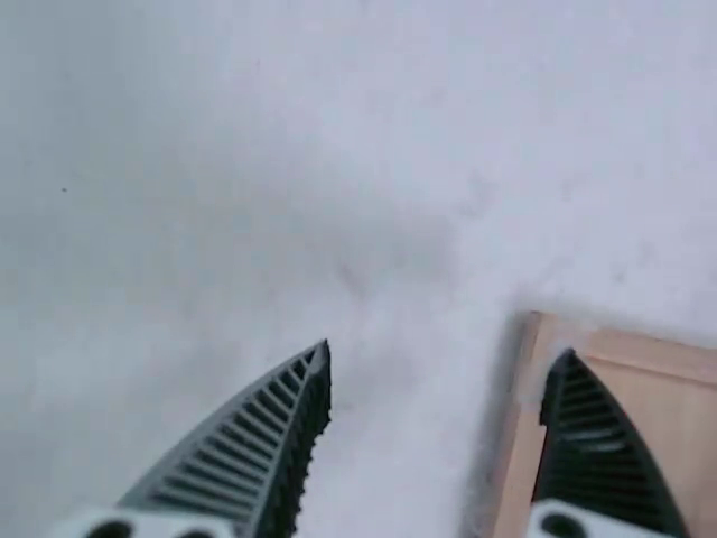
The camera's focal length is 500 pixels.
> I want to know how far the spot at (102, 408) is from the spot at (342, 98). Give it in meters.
Just about 0.115 m.
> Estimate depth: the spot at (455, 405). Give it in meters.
Roughly 0.155 m.
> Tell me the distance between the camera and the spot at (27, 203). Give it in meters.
Somewhere near 0.145 m.
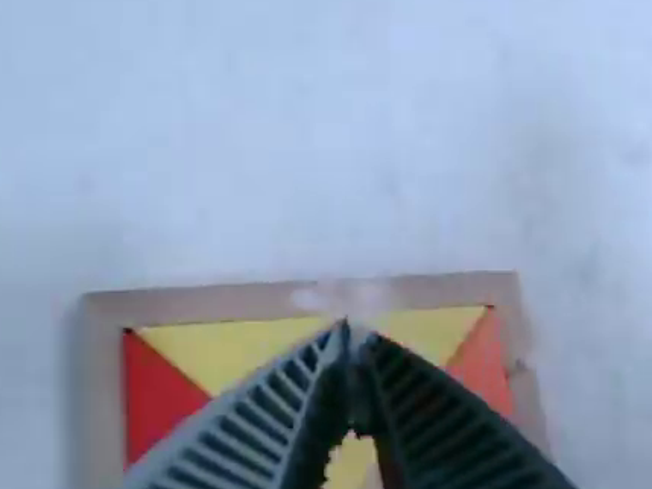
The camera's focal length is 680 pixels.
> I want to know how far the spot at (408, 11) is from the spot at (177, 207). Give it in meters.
Just about 0.098 m.
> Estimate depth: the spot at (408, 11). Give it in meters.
Roughly 0.221 m.
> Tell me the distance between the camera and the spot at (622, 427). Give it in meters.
Somewhere near 0.201 m.
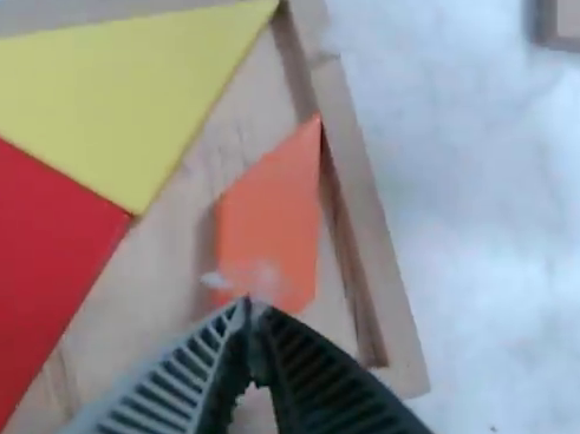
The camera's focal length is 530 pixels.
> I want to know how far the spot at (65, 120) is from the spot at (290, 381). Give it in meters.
Just about 0.078 m.
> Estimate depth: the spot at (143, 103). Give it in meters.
Roughly 0.127 m.
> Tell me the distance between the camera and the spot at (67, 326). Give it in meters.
Somewhere near 0.124 m.
